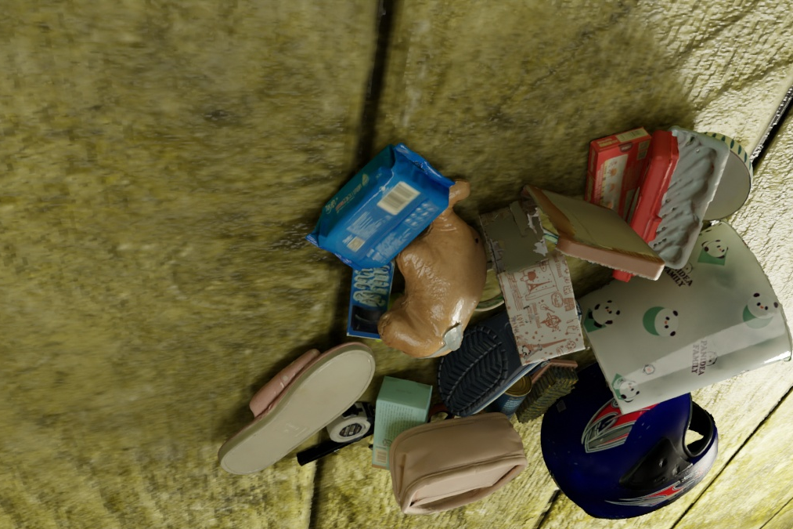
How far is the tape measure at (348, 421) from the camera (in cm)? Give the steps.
Opposite edges: (330, 440), (372, 406)
True size across the view ≈ 8.1 cm
Size in the image = √((372 − 330)² + (440 − 406)²) = 54 px
Focal length ≈ 720 px
Distance from the camera = focal length × true size / size in the image = 720 × 8.1 / 54 = 108.0 cm
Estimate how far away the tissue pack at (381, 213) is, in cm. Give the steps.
Opposite edges: (334, 254), (429, 164)
True size across the view ≈ 14.4 cm
Size in the image = √((429 − 334)² + (254 − 164)²) = 131 px
Distance from the camera = focal length × true size / size in the image = 720 × 14.4 / 131 = 79.1 cm
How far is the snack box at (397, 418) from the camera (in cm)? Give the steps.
Opposite edges: (405, 379), (386, 468)
True size across the view ≈ 13.9 cm
Size in the image = √((405 − 386)² + (468 − 379)²) = 91 px
Distance from the camera = focal length × true size / size in the image = 720 × 13.9 / 91 = 110.0 cm
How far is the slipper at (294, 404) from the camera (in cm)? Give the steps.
Opposite edges: (227, 472), (371, 350)
True size across the view ≈ 25.7 cm
Size in the image = √((371 − 227)² + (472 − 350)²) = 189 px
Distance from the camera = focal length × true size / size in the image = 720 × 25.7 / 189 = 97.9 cm
